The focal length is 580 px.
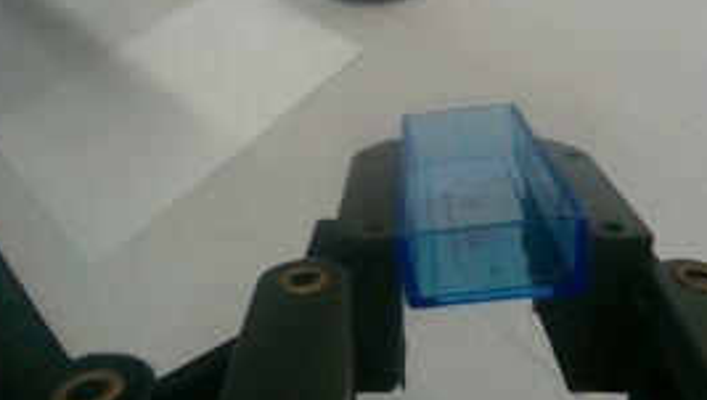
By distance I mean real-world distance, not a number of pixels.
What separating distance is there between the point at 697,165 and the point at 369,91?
14.1 centimetres

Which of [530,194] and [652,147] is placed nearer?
[530,194]

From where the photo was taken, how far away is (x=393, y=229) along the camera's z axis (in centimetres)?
7.9

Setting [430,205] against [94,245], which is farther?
[94,245]

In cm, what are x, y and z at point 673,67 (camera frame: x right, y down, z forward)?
(14.3, -5.9, 23.9)

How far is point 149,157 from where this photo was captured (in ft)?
0.85

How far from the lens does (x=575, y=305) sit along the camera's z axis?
0.250ft

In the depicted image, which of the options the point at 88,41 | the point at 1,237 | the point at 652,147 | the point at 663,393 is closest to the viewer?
the point at 663,393

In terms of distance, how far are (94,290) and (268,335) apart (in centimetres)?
18.5

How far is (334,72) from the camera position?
269mm

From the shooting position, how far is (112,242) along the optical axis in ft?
0.78

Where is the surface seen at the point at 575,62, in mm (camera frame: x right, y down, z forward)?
(102, -63, 250)

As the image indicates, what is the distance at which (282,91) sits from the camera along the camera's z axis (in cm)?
26.8

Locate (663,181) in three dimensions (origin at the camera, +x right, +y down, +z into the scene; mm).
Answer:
(120, -7, 211)

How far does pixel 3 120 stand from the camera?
0.28 metres

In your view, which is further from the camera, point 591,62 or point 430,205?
point 591,62

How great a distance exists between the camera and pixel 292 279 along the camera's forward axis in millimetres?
75

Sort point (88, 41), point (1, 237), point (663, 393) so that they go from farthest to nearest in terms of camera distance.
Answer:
point (88, 41)
point (1, 237)
point (663, 393)

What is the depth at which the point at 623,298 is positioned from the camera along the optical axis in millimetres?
73

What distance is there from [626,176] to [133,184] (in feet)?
0.66

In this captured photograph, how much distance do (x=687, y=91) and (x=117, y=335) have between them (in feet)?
0.80

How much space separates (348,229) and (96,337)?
0.17 metres
